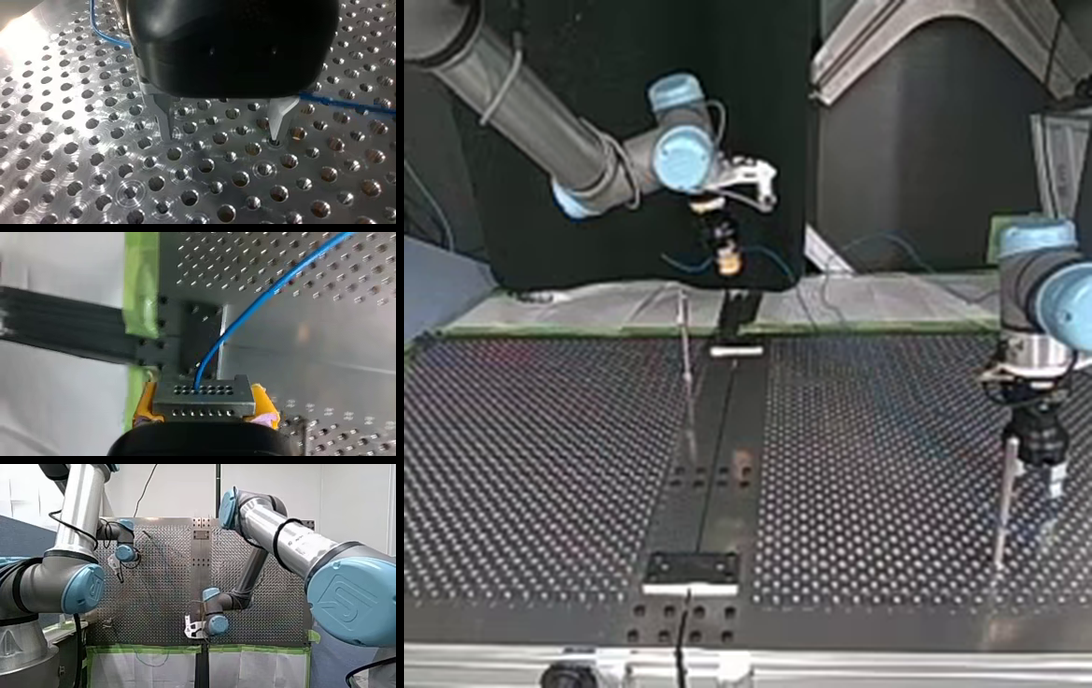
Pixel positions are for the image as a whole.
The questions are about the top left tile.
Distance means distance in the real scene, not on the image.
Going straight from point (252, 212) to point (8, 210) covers 12.9cm.
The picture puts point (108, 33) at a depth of 24.4cm.
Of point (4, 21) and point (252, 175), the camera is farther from point (4, 21).
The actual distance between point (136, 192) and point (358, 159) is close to 11.9cm.
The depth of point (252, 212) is 14.0cm.
